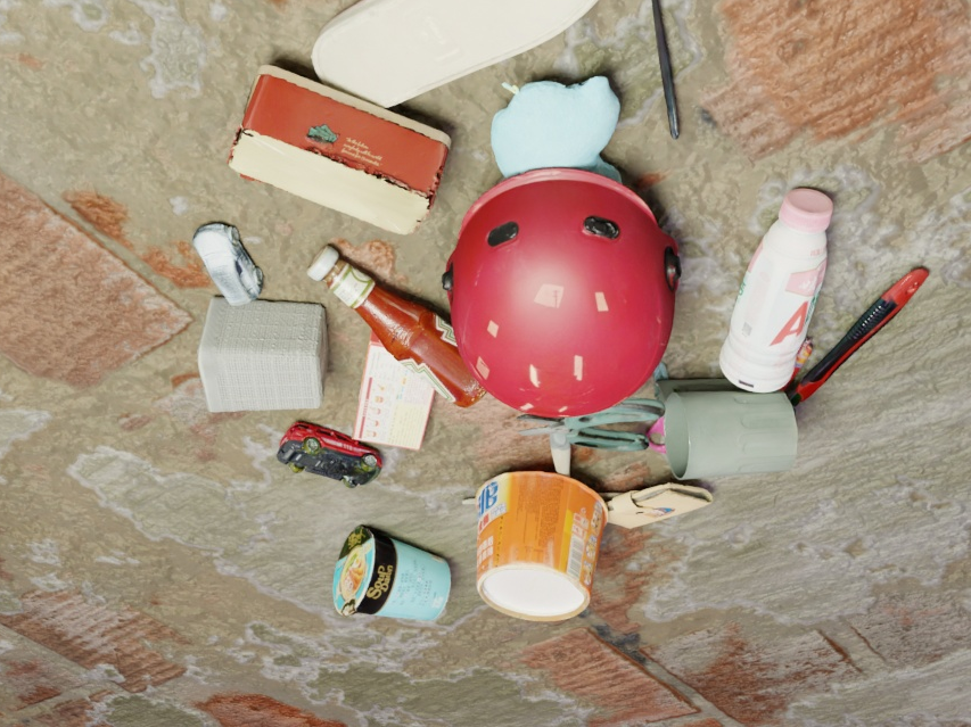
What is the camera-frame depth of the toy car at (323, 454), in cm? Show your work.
Edges: (281, 440), (381, 470)
True span across the view ~ 11.7 cm
Span in pixels = sqrt((381 - 281)**2 + (470 - 440)**2) = 104 px
Focal length ~ 1040 px
Distance = focal length * true span / span in pixels = 1040 * 11.7 / 104 = 117.0 cm
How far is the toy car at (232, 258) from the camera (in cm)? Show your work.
Edges: (206, 223), (251, 302)
True span across the view ~ 8.6 cm
Span in pixels = sqrt((251 - 206)**2 + (302 - 223)**2) = 91 px
Distance = focal length * true span / span in pixels = 1040 * 8.6 / 91 = 98.3 cm
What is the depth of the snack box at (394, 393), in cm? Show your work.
Edges: (375, 335), (353, 437)
True span across the view ~ 11.0 cm
Span in pixels = sqrt((375 - 353)**2 + (437 - 335)**2) = 104 px
Distance = focal length * true span / span in pixels = 1040 * 11.0 / 104 = 110.0 cm
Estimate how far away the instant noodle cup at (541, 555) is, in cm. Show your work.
Edges: (540, 470), (540, 621)
True span across the view ~ 16.6 cm
Span in pixels = 621 - 470 = 151 px
Distance = focal length * true span / span in pixels = 1040 * 16.6 / 151 = 114.3 cm
